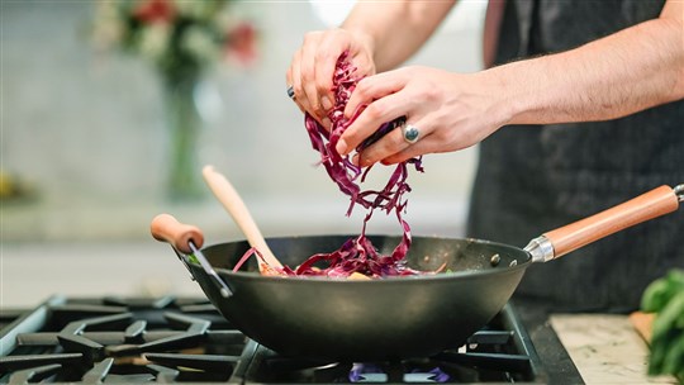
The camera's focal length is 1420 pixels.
Q1. Please tell me the depth of the wok's side handle seen at (614, 219) as seen from the camera. No need to be exact. Reply in plain English.
A1. Measured from the camera, the wok's side handle seen at (614, 219) is 1.4 m away.

Q2. If you measured from the camera, would the metal wok rim seen at (390, 277) or the vase seen at (183, 136) be closer? Reply in plain English.
A2. Looking at the metal wok rim seen at (390, 277) and the vase seen at (183, 136), the camera sits closer to the metal wok rim.

Q3. Estimate depth: the spot at (94, 103). No need to be exact. Reply in plain English.
A3. The depth at the spot at (94, 103) is 3.2 m.

